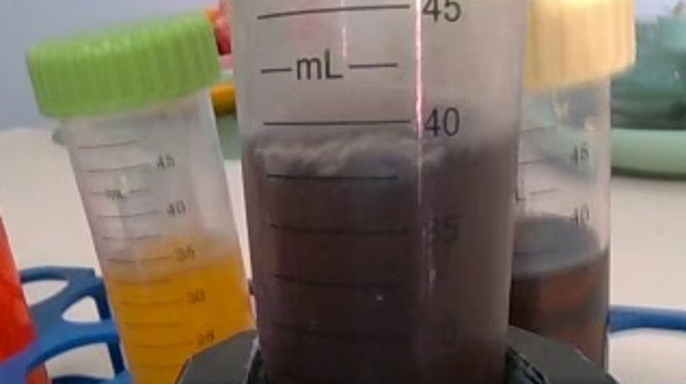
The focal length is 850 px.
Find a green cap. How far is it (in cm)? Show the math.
Pixel: (156, 61)
Edges: (32, 86), (216, 49)
Apparent size = √((216 - 32)² + (86 - 49)²) = 188 px
True size ≈ 3.3 cm
Depth = focal length × true size / apparent size = 850 × 3.3 / 188 = 14.9 cm
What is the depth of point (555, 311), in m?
0.136
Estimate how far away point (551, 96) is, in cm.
12.1
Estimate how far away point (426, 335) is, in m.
0.074
